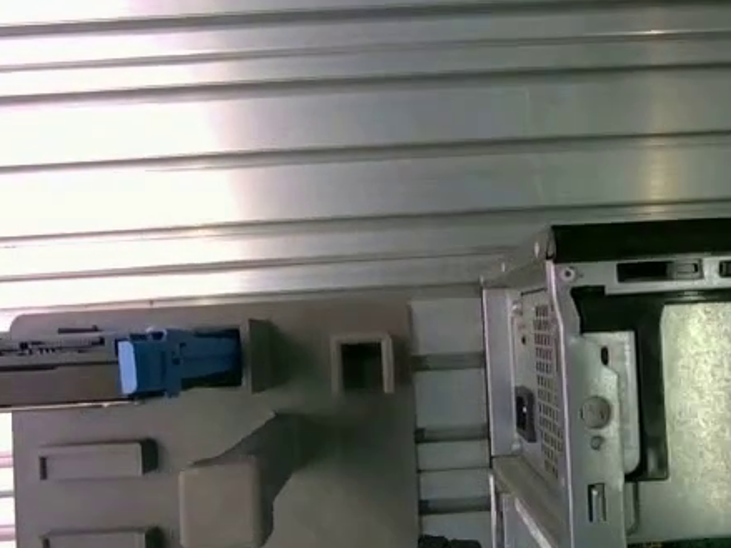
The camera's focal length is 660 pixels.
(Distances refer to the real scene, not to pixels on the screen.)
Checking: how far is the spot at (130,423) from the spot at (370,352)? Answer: 5.4 in
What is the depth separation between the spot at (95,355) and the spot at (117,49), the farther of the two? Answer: 6.7 in
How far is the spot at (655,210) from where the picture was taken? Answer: 14.4 in
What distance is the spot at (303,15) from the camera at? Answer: 15.1 in
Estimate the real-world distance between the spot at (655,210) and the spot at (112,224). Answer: 12.0 in
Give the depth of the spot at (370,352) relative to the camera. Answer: 13.4 in
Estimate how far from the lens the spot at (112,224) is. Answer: 14.9 in
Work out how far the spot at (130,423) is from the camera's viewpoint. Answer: 14.1 in
